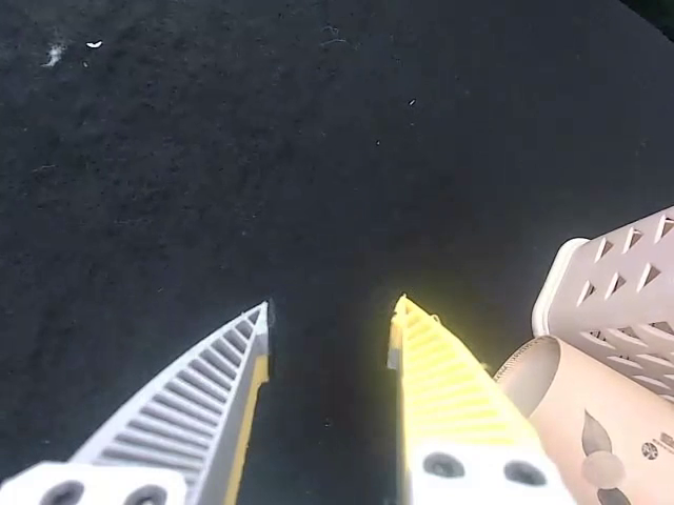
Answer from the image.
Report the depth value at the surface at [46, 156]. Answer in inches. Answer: 7.6 inches
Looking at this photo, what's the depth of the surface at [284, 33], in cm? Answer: 24.2 centimetres
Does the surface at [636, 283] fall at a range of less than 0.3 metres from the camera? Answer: yep
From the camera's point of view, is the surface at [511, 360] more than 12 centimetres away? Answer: yep
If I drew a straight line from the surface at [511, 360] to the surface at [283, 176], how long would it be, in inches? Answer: 5.0 inches
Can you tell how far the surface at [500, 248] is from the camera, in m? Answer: 0.239 metres
